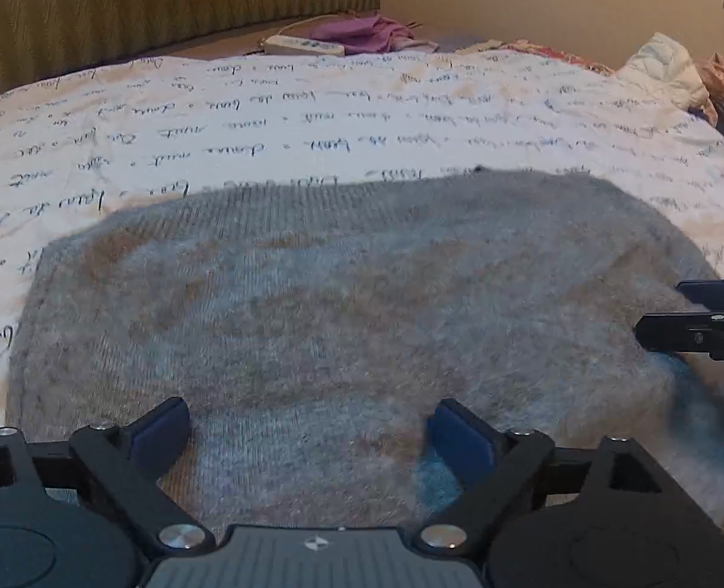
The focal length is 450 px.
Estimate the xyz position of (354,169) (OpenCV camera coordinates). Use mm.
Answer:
(-4, -92, 322)

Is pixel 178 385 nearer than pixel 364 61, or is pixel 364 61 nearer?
pixel 178 385

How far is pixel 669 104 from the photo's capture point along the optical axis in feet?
1.99

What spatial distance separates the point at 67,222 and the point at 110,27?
0.86m

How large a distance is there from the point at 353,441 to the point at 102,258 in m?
0.15

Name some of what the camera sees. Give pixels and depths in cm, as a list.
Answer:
- white bedsheet (201, 118): 38.7 cm
- grey fuzzy knit garment (350, 297): 20.2 cm
- purple cloth (362, 31): 86.8 cm
- white remote control (302, 44): 82.7 cm

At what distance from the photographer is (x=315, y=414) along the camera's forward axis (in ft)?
0.50

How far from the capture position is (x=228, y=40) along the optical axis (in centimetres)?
101.5

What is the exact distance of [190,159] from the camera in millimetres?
316

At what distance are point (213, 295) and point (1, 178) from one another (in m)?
0.28

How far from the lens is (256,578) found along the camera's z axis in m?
0.05

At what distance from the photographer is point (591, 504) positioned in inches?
2.55

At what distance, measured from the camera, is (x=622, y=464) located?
3.34 inches

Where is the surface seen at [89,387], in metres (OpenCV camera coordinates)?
(-0.103, 0.036, 0.145)

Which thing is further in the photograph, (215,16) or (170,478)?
(215,16)

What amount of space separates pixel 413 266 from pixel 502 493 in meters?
0.15

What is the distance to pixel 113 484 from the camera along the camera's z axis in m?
0.07

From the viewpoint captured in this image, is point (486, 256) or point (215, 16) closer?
point (486, 256)
